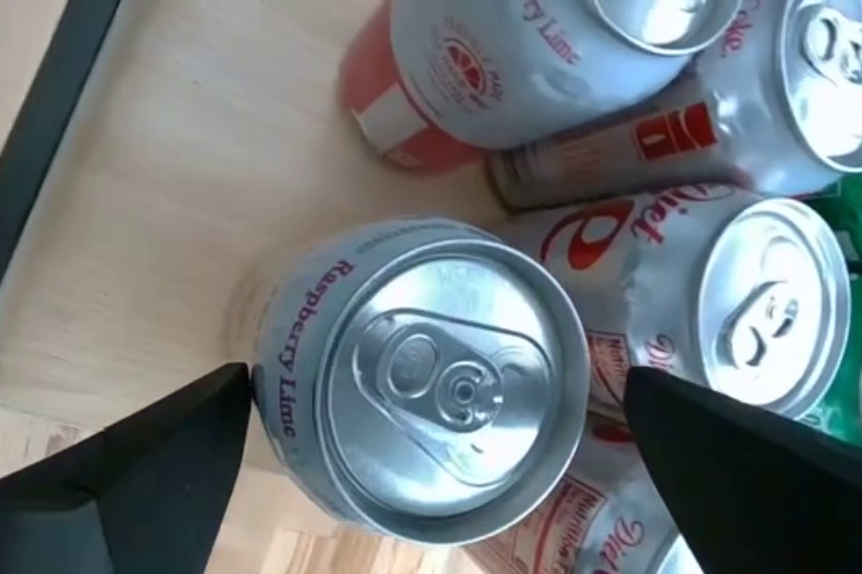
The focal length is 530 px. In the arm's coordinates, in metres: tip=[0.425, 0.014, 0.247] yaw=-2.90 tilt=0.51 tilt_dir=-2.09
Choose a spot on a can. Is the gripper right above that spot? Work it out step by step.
Can: at (431, 385)
Going straight down, the gripper lands at: (452, 384)
Error right in the picture ≈ -0.011 m
Error up in the picture ≈ 0.003 m
Picture right, in the arm's axes = (cos(yaw), sin(yaw)) = (cos(-2.90), sin(-2.90)) = (-0.971, -0.239)
Picture up, in the arm's axes = (-sin(yaw), cos(yaw)) = (0.239, -0.971)
Move = error right × picture right + error up × picture up = -0.011 × (-0.971, -0.239) + 0.003 × (0.239, -0.971) = (0.011, 0.000) m
Target = tip + move = (0.425, 0.014) + (0.011, 0.000) = (0.436, 0.014) m
Distance to move = √(0.011² + 0.000²) = 0.011 m
Lined up (within 0.02 m)? 0.011 < 0.02, so yes
